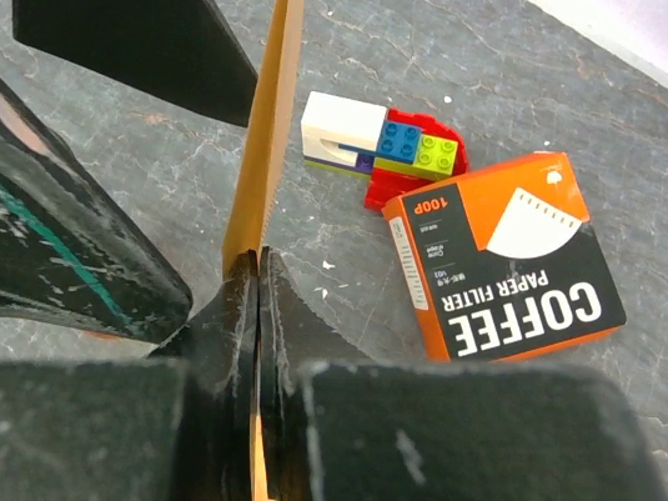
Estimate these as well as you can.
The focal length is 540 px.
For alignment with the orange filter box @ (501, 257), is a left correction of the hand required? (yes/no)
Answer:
no
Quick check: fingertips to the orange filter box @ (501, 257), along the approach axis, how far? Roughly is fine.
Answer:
about 13 cm
